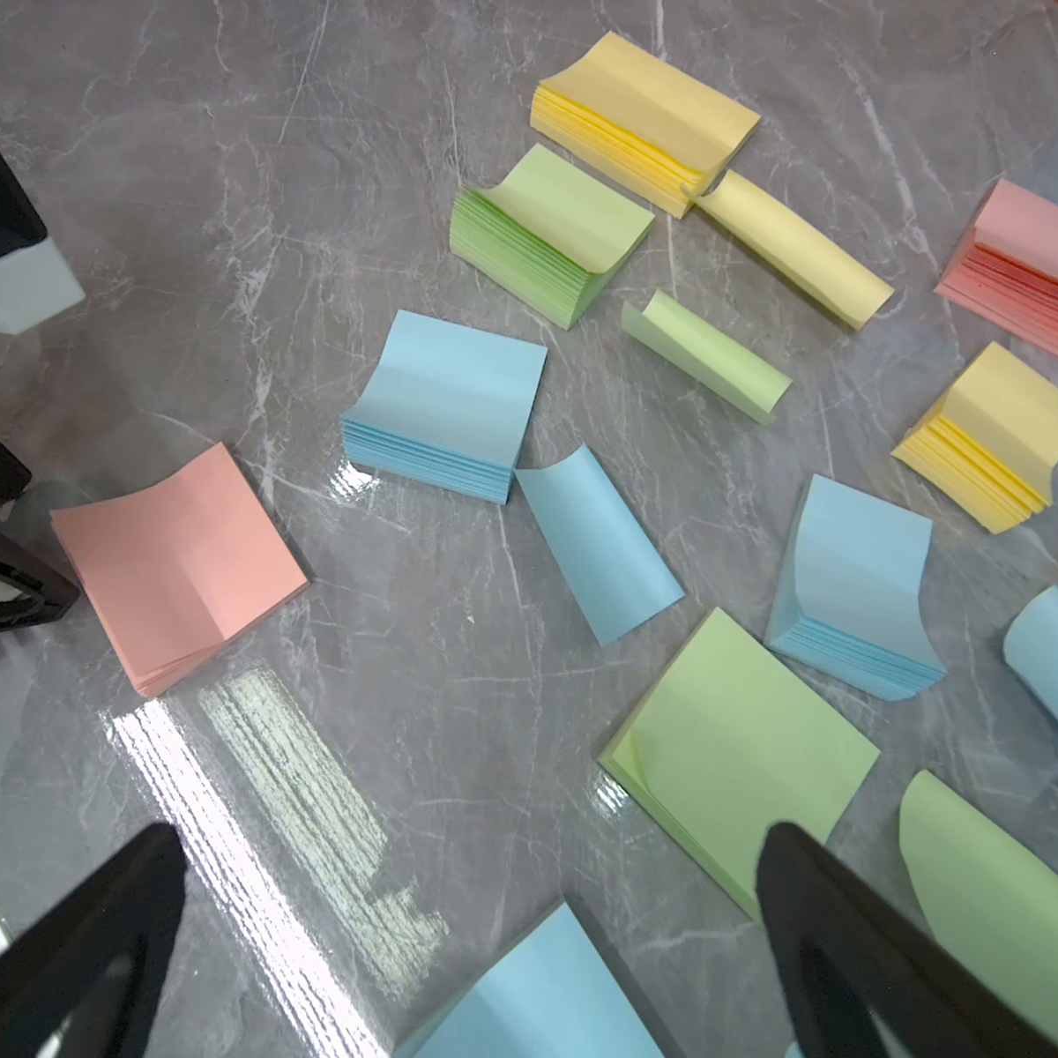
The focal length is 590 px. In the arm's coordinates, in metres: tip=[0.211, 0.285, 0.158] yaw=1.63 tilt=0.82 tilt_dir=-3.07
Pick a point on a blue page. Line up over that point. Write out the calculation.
Blue page: at (615, 570)
Spot straight below the gripper: (481, 796)
Gap right in the image ≈ 0.057 m
Gap up in the image ≈ 0.084 m
Image right, in the arm's axes = (cos(yaw), sin(yaw)) = (cos(1.63), sin(1.63)) = (-0.059, 0.998)
Image up, in the arm's axes = (-sin(yaw), cos(yaw)) = (-0.998, -0.059)
Move = gap right * image right + gap up * image up = 0.057 * (-0.059, 0.998) + 0.084 * (-0.998, -0.059) = (-0.087, 0.052) m
Target = tip + move = (0.211, 0.285) + (-0.087, 0.052) = (0.124, 0.337) m
Length of the move = sqrt((-0.087)^2 + 0.052^2) = 0.101 m
Lined up to begin with (within 0.02 m)? 0.101 >= 0.02, so no
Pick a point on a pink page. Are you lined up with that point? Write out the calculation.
Pink page: at (1027, 229)
Spot straight below the gripper: (481, 796)
Gap right in the image ≈ 0.280 m
Gap up in the image ≈ 0.250 m
Image right, in the arm's axes = (cos(yaw), sin(yaw)) = (cos(1.63), sin(1.63)) = (-0.059, 0.998)
Image up, in the arm's axes = (-sin(yaw), cos(yaw)) = (-0.998, -0.059)
Move = gap right * image right + gap up * image up = 0.280 * (-0.059, 0.998) + 0.250 * (-0.998, -0.059) = (-0.266, 0.265) m
Target = tip + move = (0.211, 0.285) + (-0.266, 0.265) = (-0.055, 0.550) m
Length of the move = sqrt((-0.266)^2 + 0.265^2) = 0.375 m
Lined up (within 0.02 m)? 0.375 >= 0.02, so no
